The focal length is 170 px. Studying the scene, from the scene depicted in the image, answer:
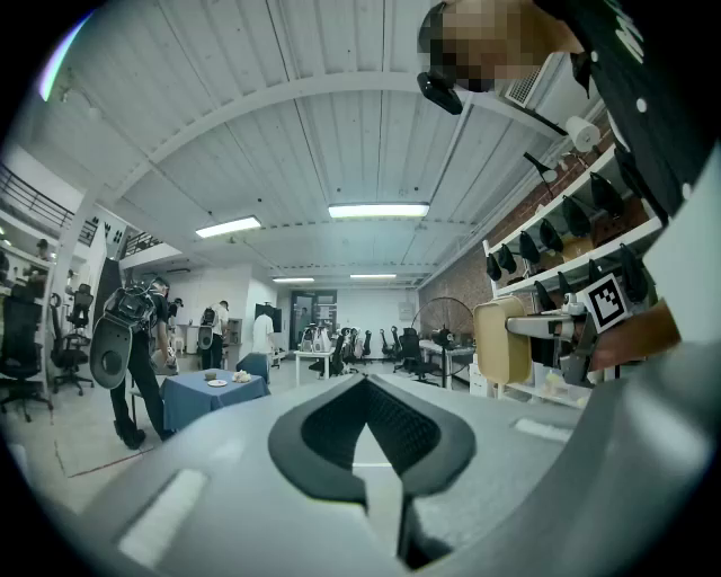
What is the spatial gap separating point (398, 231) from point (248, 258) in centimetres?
372.7

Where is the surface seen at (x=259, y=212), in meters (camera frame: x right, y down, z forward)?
(-1.617, -1.238, 2.336)

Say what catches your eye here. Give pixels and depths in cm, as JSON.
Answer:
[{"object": "container", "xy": [501, 339], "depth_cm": 24.0}]

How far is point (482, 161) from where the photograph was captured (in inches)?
55.93

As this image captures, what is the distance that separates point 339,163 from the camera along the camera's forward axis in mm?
1637

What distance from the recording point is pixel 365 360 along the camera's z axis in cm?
538.0

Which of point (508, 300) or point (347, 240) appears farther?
point (347, 240)

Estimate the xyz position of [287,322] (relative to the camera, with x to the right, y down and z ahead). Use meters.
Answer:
(-2.501, 1.109, 5.466)

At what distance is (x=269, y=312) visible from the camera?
410.9 cm

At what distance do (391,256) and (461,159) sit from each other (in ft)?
9.066

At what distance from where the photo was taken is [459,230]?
2671 mm

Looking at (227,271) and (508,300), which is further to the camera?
(227,271)

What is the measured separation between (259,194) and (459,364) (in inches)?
178.70

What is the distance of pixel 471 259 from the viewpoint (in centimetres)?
281.6

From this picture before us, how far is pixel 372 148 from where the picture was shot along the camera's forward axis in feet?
4.745

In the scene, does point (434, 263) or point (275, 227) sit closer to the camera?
point (275, 227)

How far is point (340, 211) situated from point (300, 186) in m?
0.668

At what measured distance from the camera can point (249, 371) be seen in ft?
5.367
